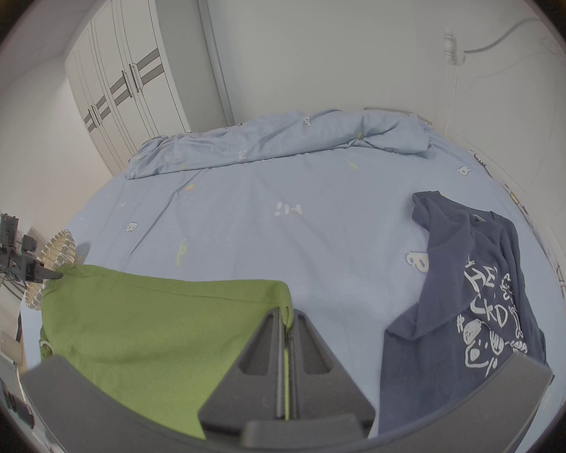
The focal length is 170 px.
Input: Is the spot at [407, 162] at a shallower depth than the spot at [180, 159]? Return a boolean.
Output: true
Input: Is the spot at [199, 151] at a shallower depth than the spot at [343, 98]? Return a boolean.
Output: true
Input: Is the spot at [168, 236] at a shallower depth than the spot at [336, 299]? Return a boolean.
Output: false
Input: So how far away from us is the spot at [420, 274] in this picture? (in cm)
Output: Around 17.3 centimetres.
